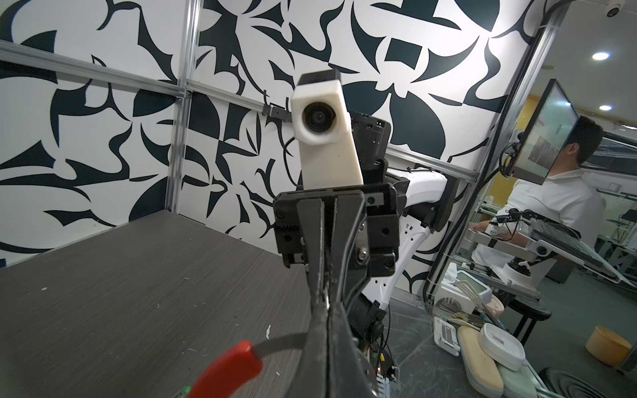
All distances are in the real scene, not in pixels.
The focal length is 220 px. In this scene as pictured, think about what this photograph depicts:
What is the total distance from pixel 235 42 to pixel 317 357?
2.956 feet

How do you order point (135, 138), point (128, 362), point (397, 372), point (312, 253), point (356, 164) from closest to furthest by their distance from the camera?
point (312, 253) < point (356, 164) < point (128, 362) < point (397, 372) < point (135, 138)

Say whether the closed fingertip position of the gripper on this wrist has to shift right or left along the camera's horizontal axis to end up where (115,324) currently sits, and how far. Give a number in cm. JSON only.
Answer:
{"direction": "left", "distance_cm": 41.0}

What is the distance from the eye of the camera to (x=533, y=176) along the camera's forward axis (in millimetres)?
626

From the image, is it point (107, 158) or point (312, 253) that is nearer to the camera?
point (312, 253)

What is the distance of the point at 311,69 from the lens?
2.359 feet

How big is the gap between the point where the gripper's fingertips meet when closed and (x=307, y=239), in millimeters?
48

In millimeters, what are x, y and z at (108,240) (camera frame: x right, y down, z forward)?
(-611, 133, 621)

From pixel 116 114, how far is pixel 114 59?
0.436ft

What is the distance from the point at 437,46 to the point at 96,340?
100.7cm

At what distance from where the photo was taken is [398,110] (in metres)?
0.70

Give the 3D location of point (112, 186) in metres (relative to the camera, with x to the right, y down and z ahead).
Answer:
(-0.645, -0.010, 0.669)

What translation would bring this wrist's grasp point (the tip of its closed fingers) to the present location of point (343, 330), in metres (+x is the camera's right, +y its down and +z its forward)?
(0.007, -0.007, -0.019)

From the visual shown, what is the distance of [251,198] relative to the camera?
0.84 m

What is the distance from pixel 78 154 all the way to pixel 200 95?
37.6 cm

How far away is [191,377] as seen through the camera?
390mm

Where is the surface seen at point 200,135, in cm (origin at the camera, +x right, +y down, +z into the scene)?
(-47.3, -19.3, 83.0)

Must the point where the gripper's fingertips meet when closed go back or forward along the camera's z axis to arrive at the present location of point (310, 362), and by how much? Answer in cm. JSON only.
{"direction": "back", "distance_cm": 3.0}

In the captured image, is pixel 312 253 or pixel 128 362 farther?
pixel 128 362

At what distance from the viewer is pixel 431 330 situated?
0.66 metres

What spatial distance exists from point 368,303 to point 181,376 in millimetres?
358

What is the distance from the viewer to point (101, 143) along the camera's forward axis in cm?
60.9

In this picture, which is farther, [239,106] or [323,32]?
[239,106]

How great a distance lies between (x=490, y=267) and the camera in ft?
3.86

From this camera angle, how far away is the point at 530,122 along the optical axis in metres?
0.50

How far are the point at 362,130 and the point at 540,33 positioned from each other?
720mm

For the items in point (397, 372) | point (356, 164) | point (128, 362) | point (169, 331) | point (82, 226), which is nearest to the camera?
point (356, 164)
